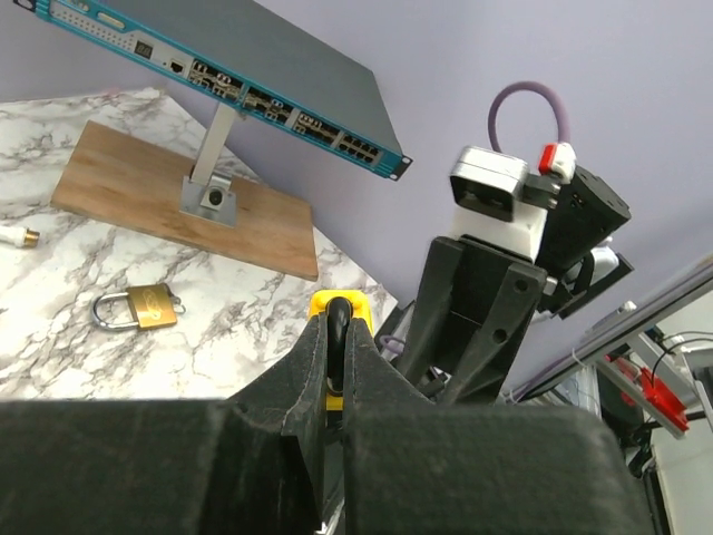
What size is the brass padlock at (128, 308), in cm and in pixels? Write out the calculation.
Actual size ≈ 11.3 cm
Edges: (93, 313), (180, 303)
Apparent size = √((180 − 93)² + (313 − 303)²) = 88 px
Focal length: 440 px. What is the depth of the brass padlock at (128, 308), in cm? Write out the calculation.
Depth = focal length × actual size ÷ apparent size = 440 × 11.3 ÷ 88 = 56.5 cm
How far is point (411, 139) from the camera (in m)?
0.826
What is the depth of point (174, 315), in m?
0.606
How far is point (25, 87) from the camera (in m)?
0.713
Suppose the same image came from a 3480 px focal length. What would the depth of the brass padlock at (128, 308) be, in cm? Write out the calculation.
Depth = focal length × actual size ÷ apparent size = 3480 × 11.3 ÷ 88 = 446.9 cm
